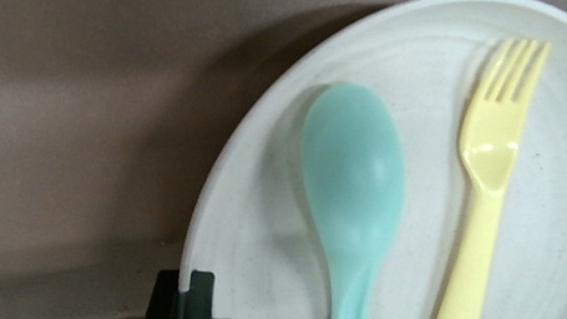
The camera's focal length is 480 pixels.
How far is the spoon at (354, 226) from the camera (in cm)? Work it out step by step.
Physical span ≈ 2.7 cm
Edges: (318, 232), (397, 220)
Span in the image = √((397 - 318)² + (232 - 220)²) = 80 px
Depth = focal length × physical span / span in the image = 480 × 2.7 / 80 = 16.2 cm
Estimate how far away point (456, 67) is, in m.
0.18
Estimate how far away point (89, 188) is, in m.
0.16
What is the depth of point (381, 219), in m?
0.16
